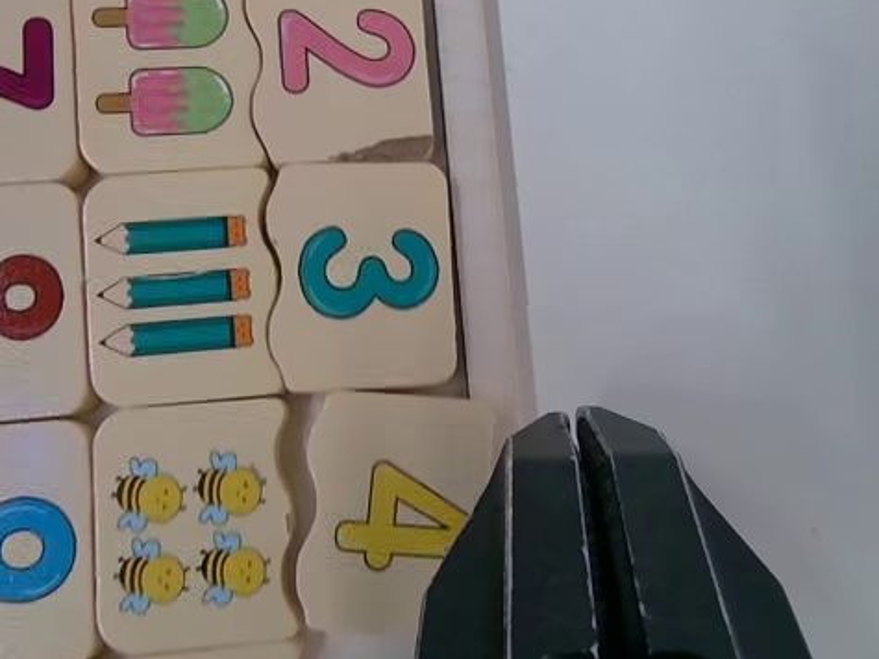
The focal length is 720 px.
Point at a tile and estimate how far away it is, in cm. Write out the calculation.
Pixel: (358, 228)
Endpoints: (357, 163), (365, 387)
Apparent span = sqrt((365 - 357)**2 + (387 - 163)**2) = 224 px
Real span ~ 3.5 cm
Distance from the camera = focal length * real span / apparent span = 720 * 3.5 / 224 = 11.2 cm
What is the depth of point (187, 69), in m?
0.11
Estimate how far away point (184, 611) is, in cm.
10.3
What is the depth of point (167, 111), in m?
0.11
